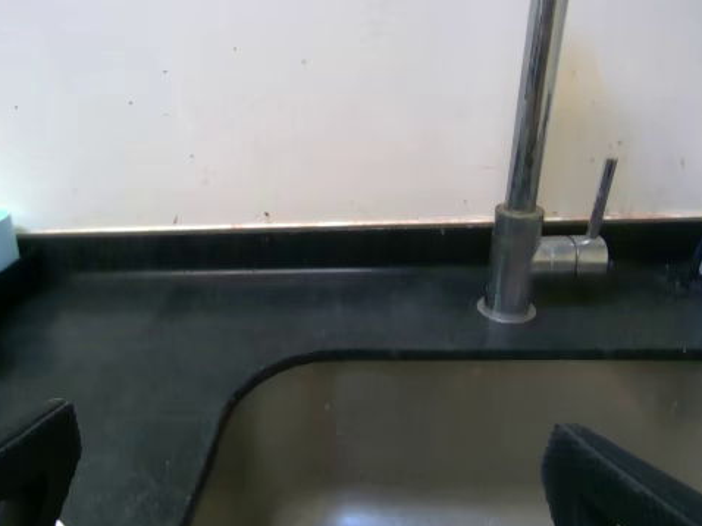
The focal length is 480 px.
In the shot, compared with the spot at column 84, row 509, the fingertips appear higher.
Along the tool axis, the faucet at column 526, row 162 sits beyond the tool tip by 0.30 meters.
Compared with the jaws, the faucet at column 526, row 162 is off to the right.
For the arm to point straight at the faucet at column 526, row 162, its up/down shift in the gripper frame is 0.03 meters down.
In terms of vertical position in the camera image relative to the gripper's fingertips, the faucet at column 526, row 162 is further up.
